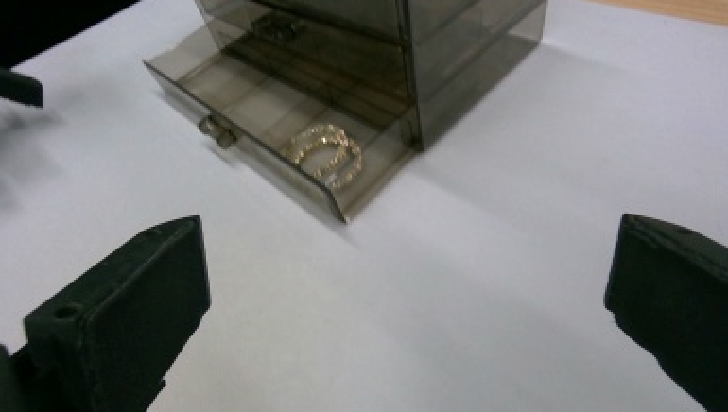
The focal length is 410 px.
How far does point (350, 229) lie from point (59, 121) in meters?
0.297

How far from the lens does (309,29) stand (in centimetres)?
24.0

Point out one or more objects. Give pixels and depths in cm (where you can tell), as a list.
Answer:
- small drawer handle [216,131]: 26.6 cm
- bottom drawer [252,103]: 30.8 cm
- gold bracelet [322,152]

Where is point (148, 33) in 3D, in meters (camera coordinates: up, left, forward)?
(0.182, 0.226, 0.429)

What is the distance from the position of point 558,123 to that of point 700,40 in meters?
0.120

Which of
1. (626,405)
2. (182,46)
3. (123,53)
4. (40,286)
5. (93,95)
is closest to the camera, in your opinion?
(626,405)

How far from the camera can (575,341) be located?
163mm

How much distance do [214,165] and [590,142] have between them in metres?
0.231

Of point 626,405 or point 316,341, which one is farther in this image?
point 316,341

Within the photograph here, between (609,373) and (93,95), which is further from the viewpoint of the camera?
(93,95)

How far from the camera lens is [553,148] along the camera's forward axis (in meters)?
0.227

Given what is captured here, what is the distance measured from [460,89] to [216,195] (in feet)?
0.526

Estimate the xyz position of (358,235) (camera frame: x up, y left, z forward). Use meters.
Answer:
(-0.015, 0.003, 0.216)

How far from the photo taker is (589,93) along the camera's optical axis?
9.78 inches

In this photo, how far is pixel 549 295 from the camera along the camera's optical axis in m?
0.177

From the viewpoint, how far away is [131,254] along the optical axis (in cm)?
7.4

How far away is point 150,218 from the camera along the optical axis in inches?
10.02

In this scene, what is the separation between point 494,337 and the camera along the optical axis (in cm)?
17.1
